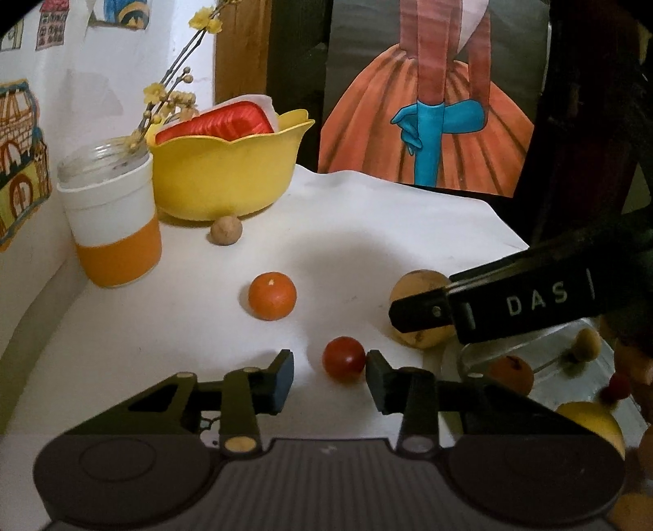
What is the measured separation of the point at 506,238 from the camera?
0.339 metres

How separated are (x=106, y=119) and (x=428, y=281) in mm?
325

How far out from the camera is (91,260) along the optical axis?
0.599 ft

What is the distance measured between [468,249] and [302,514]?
315 millimetres

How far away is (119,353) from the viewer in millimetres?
158

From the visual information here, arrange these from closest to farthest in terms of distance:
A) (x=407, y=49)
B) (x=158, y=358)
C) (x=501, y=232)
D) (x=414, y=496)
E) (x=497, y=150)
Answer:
(x=414, y=496) → (x=158, y=358) → (x=501, y=232) → (x=407, y=49) → (x=497, y=150)

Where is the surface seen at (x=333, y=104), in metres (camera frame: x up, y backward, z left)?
(0.388, -0.575, -0.009)

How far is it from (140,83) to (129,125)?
59mm

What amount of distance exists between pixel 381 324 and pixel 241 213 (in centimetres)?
17.7

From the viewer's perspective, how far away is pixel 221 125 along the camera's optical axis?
0.805 ft

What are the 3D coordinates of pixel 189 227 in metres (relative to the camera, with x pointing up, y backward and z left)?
(0.058, -0.288, 0.145)

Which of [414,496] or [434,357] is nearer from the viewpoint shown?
[414,496]

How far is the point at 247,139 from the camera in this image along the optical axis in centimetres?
21.6

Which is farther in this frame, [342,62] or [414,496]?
[342,62]

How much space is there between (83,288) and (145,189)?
10.5 centimetres

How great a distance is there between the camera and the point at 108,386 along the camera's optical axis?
0.137 metres

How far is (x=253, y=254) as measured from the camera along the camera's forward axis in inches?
10.17

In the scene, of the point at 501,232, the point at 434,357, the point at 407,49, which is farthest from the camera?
the point at 407,49

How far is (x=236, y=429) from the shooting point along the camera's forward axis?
0.214ft

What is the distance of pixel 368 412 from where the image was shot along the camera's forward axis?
15.1cm

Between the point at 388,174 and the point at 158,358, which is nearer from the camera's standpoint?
the point at 158,358

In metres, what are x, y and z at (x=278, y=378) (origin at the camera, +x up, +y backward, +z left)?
(-0.038, -0.116, 0.020)

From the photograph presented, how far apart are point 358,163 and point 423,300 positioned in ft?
2.001
